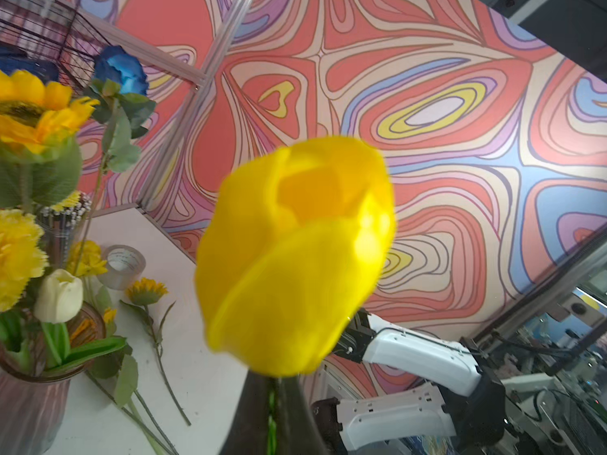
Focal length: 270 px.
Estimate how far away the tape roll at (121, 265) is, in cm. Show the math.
True span ≈ 10.9 cm
Opposite edges: (116, 290), (127, 245)
Apparent span = √((127 − 116)² + (290 − 245)²) = 46 px
Depth = focal length × true span ÷ apparent span = 270 × 10.9 ÷ 46 = 64.0 cm
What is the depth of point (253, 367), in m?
0.077
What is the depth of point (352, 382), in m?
0.849
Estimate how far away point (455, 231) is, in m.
0.692
